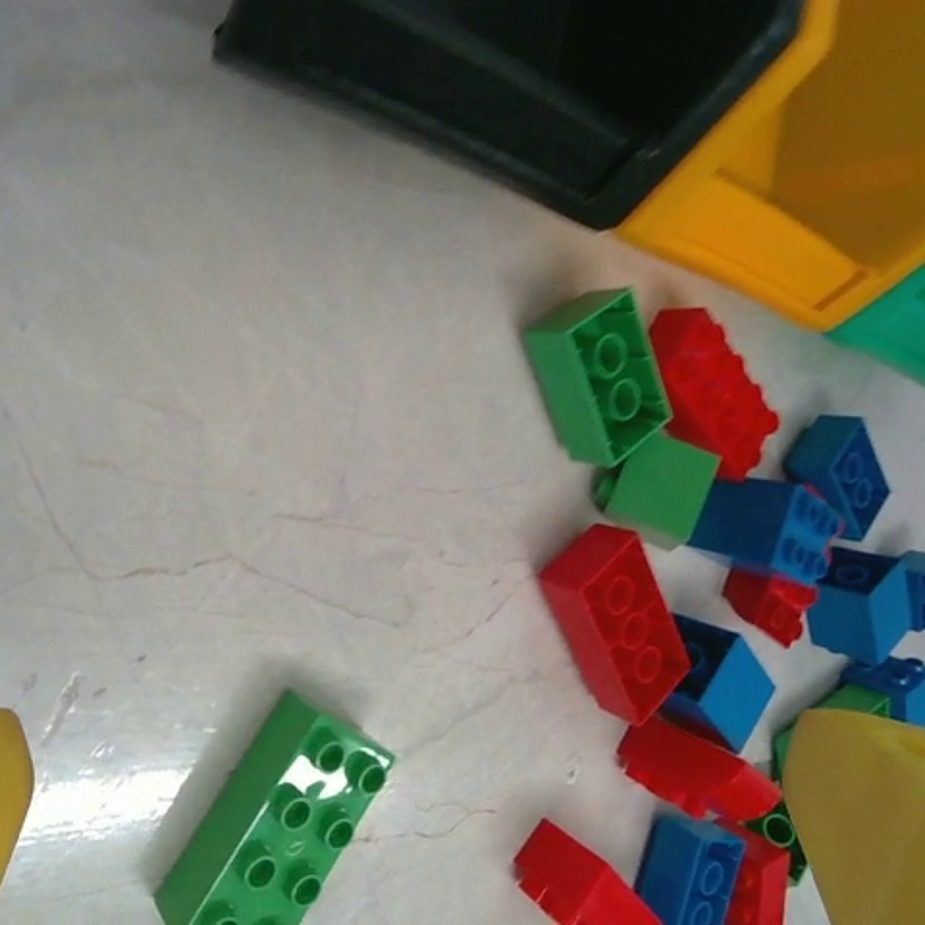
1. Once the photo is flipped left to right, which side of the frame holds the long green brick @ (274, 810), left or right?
right
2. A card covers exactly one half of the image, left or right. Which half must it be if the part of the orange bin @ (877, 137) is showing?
left
